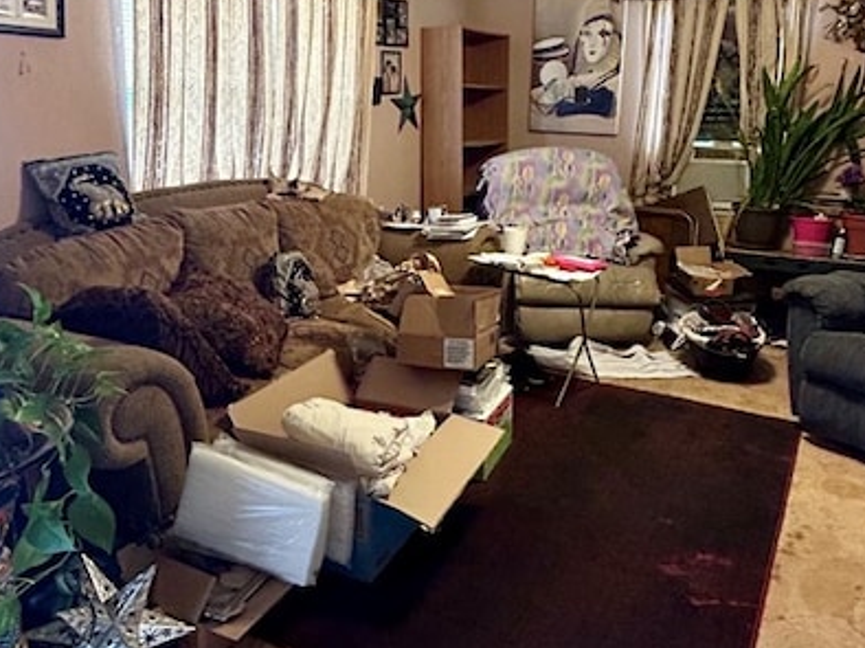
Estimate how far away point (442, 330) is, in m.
2.592
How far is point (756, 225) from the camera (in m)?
4.383
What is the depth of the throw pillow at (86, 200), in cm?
270.5
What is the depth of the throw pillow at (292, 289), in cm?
317.0
